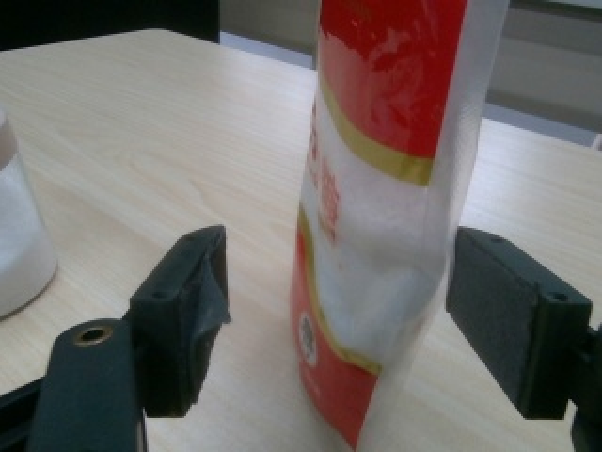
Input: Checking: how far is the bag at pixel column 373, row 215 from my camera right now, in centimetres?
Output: 11.0 centimetres
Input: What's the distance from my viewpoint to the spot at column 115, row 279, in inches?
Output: 9.3 inches
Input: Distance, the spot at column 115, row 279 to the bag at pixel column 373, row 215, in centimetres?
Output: 18.2 centimetres
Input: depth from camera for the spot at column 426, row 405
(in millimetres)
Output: 185 millimetres
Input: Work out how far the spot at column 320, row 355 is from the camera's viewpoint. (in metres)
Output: 0.152 metres
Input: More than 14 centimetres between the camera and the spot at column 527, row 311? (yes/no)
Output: no
